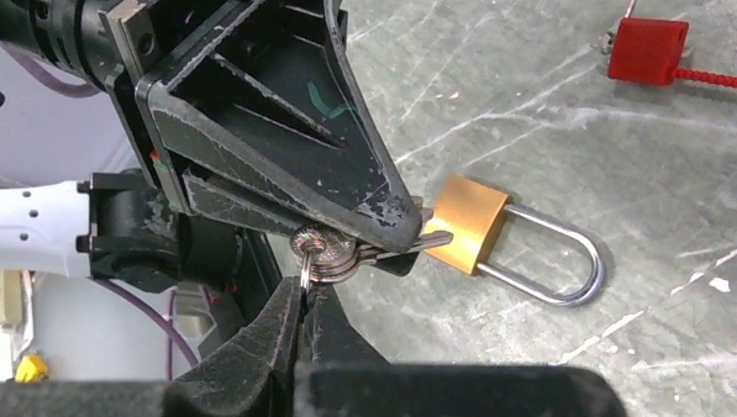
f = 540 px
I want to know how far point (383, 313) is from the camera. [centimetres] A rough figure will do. 40 cm
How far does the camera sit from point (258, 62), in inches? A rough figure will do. 7 in
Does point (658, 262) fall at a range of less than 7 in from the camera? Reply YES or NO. NO
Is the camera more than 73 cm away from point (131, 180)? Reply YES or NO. NO
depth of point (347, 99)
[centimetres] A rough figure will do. 17 cm
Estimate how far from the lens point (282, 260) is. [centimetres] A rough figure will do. 48 cm
